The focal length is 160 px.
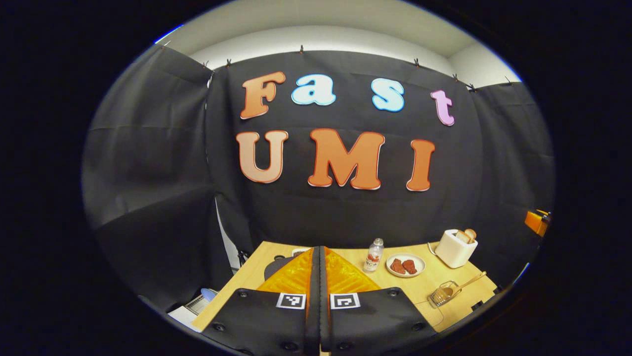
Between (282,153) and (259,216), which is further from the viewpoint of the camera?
(259,216)

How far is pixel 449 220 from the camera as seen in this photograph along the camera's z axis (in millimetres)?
701

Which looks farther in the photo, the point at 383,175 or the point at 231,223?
the point at 231,223

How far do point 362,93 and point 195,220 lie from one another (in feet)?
3.953

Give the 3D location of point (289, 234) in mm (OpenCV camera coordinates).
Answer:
(-150, 367, 846)

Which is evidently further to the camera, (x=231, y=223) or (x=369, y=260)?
(x=231, y=223)

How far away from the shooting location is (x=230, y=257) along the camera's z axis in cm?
97.9

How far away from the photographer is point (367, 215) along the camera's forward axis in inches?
30.17

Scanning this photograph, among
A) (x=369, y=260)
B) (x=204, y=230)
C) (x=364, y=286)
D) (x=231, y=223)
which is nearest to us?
(x=364, y=286)

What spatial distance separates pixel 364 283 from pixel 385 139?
754 millimetres

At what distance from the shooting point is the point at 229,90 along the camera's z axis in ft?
2.428

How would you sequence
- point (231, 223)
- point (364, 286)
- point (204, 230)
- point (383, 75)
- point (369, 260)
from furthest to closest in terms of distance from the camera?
point (231, 223), point (204, 230), point (383, 75), point (369, 260), point (364, 286)

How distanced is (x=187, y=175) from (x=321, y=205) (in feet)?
2.490

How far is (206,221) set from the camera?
2.554ft

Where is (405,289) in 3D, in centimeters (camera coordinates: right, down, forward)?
(34.6, 48.8, 39.2)

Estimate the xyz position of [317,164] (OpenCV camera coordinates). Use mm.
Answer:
(8, -72, 748)

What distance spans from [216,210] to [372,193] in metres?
0.975

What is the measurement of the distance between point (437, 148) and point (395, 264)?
71.6 centimetres

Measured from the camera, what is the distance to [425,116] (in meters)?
0.656

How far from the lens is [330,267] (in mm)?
103

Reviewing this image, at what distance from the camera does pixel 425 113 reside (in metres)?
0.652

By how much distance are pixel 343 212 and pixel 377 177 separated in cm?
26.4

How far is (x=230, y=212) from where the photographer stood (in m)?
0.933
